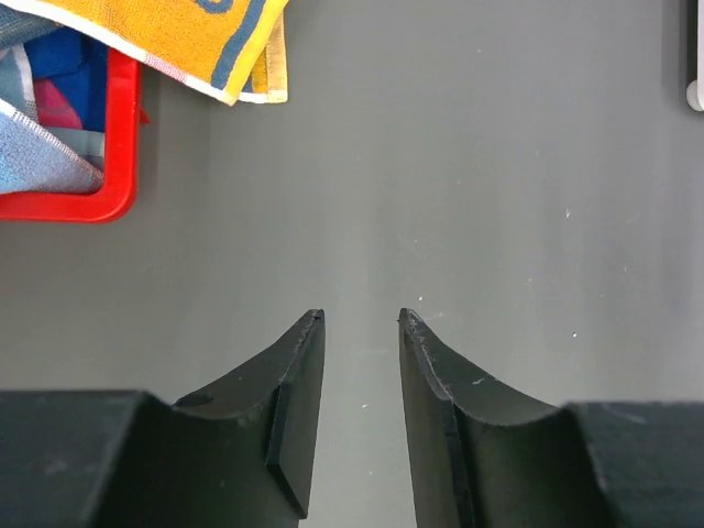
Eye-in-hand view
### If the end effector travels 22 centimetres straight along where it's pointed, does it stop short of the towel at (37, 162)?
Nope

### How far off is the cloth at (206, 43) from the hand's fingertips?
Around 20.2 centimetres

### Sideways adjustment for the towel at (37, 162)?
Left: 16.8 centimetres

